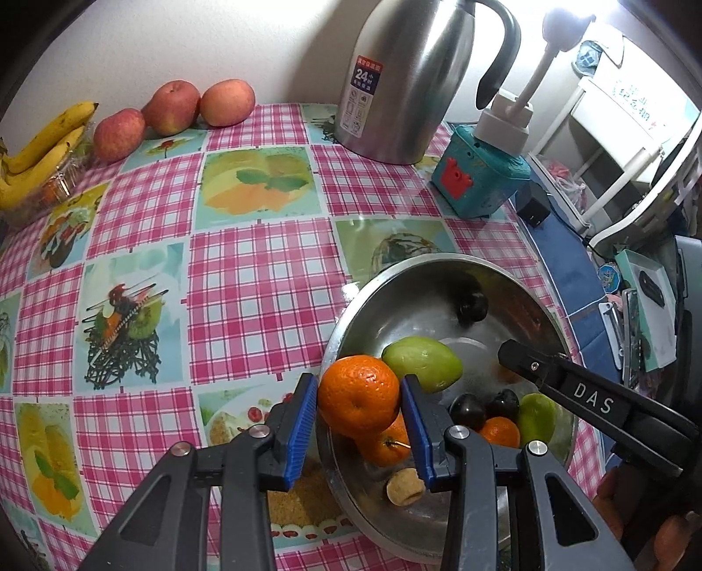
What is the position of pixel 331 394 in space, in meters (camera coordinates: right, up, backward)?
(-0.010, -0.035, -0.108)

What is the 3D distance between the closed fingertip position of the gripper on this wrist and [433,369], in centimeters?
5.3

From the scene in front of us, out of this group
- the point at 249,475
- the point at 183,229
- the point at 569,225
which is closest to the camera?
the point at 249,475

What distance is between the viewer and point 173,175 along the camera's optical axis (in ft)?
0.68

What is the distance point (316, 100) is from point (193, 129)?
0.18m

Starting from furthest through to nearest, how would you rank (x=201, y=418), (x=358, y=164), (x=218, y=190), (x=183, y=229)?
(x=358, y=164)
(x=218, y=190)
(x=183, y=229)
(x=201, y=418)

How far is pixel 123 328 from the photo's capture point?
0.482ft

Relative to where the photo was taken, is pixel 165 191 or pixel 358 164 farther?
pixel 358 164

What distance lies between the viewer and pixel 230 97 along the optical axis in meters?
0.22

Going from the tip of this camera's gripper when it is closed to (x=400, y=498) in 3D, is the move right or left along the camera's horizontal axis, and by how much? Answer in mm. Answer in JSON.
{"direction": "right", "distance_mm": 27}

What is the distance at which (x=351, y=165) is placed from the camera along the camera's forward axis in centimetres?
26.4

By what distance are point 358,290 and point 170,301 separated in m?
0.14

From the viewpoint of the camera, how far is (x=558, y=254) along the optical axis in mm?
307

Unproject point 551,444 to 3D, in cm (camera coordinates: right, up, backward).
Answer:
(17.6, -12.2, -17.2)

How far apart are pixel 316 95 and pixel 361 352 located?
0.38 m

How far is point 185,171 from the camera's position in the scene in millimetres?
212

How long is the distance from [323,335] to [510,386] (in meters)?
0.17

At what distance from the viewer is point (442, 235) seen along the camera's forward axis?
0.25 meters

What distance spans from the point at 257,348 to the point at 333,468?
9.1 centimetres

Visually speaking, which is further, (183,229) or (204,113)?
(204,113)

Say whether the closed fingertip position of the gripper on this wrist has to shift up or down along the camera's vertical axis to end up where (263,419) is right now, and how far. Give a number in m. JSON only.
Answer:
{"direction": "down", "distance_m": 0.035}

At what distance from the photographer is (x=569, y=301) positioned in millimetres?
273

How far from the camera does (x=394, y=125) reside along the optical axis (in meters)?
0.24

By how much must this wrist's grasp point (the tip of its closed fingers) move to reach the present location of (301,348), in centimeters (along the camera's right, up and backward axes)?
(-3.6, 0.9, -4.7)

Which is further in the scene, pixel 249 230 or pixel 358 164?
pixel 358 164

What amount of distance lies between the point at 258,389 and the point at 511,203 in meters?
0.39

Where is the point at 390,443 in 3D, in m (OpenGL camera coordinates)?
(0.020, -0.076, -0.138)
